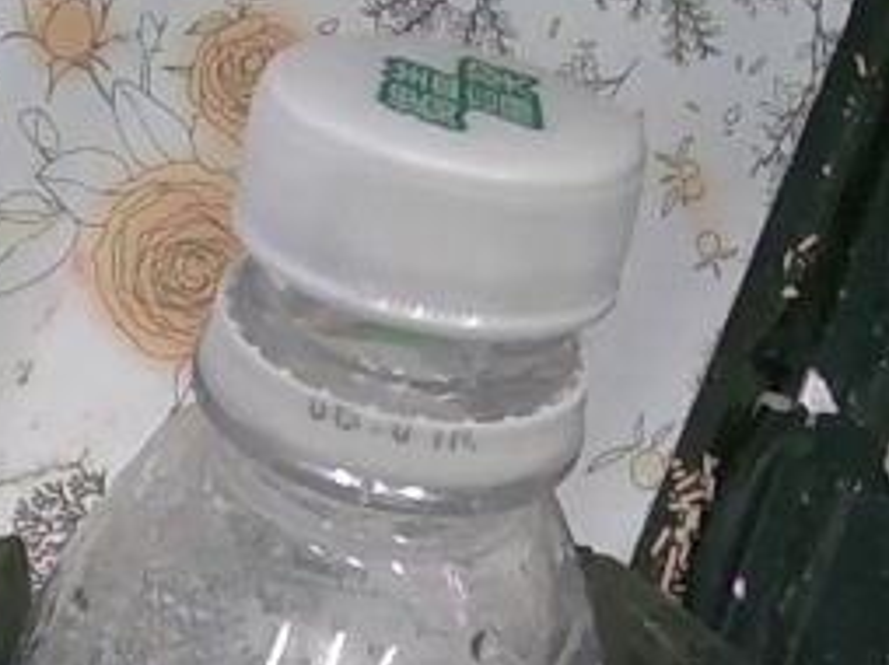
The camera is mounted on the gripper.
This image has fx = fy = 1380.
1. Hey, quick question: would the white cap near x=449, y=190 be too wide for the gripper if the fingers open to 40 mm?
No
2. where is the label near x=418, y=89 relative to the white cap near x=449, y=190 in camera left/right, up/down, forward/back terms? Use mm.
1 mm to the left; 9 mm up; 9 mm forward
